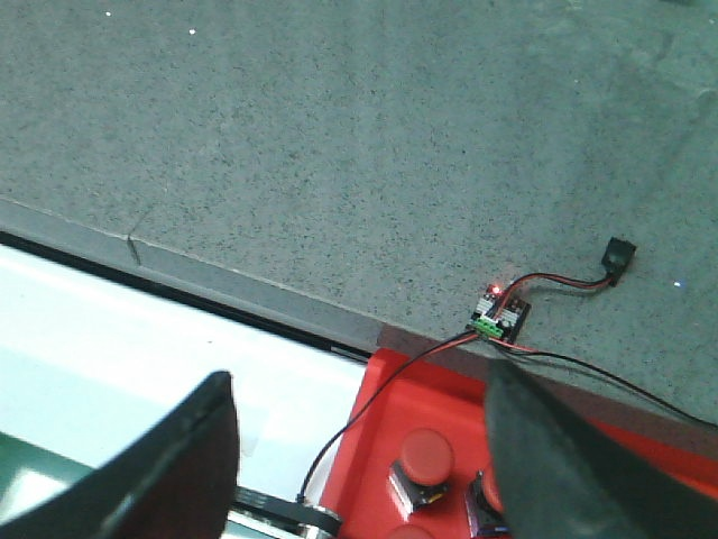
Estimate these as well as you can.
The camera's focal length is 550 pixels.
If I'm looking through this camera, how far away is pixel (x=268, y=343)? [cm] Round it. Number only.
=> 51
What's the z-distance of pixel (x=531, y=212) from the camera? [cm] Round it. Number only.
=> 50
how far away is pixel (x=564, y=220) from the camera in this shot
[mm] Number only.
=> 498
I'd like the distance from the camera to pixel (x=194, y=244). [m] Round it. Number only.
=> 0.46
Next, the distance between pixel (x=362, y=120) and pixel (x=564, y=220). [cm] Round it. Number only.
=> 22
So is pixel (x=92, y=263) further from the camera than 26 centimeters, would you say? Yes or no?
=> Yes.
